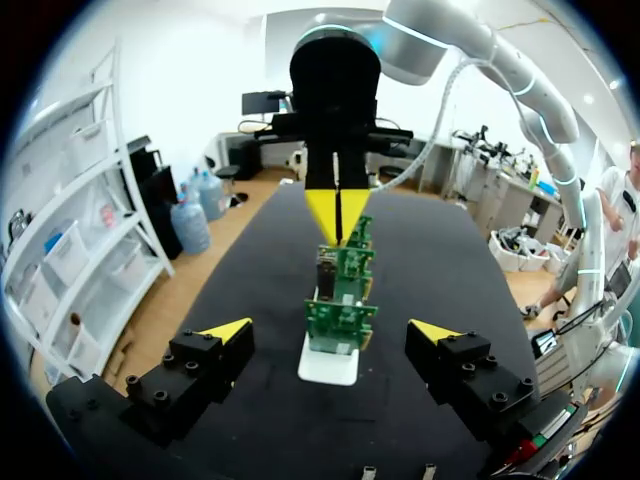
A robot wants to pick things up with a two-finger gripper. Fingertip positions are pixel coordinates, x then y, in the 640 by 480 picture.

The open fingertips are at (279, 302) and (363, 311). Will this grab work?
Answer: No

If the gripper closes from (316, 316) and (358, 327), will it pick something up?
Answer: No

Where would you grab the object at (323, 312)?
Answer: [[297, 317], [378, 325]]

